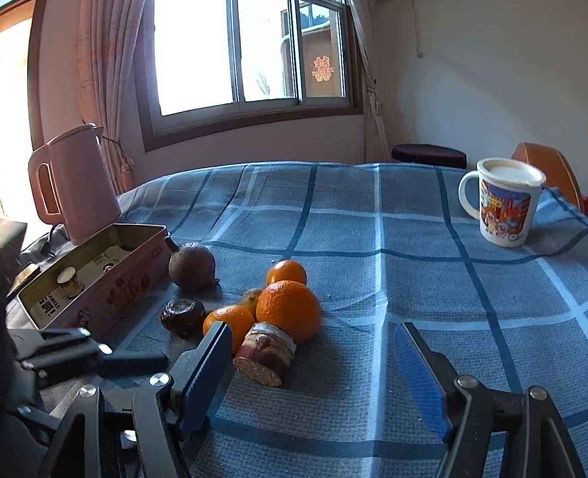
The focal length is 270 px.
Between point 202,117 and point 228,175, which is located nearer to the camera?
point 228,175

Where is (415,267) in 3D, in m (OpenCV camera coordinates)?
(0.123, 0.029, 0.254)

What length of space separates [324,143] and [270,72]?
0.680 m

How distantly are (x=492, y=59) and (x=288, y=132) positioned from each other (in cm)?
181.3

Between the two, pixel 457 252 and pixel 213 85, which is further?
pixel 213 85

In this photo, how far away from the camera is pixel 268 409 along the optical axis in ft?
0.460

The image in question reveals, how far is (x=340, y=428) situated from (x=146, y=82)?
1.407m

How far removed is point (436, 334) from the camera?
0.175 meters

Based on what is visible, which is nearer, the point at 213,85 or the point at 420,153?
the point at 213,85

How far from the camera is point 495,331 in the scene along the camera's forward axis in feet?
0.536

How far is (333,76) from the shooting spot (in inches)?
80.16

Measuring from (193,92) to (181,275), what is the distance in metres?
1.394

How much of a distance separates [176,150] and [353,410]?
1357mm

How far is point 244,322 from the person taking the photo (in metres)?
0.180

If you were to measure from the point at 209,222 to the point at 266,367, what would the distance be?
29.7 centimetres

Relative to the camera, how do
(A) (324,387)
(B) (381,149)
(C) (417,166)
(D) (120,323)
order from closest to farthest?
(A) (324,387), (D) (120,323), (C) (417,166), (B) (381,149)

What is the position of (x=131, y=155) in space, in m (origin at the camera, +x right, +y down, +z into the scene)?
(-0.757, -0.393, 1.048)

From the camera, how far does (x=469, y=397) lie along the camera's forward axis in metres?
0.057

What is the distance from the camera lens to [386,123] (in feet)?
7.701

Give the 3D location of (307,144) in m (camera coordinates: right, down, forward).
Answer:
(0.092, -0.674, 1.845)

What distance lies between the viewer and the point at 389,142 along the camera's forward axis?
2.416 m

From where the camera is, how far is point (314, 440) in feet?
0.390

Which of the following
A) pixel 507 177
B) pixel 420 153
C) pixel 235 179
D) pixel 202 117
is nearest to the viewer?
pixel 507 177
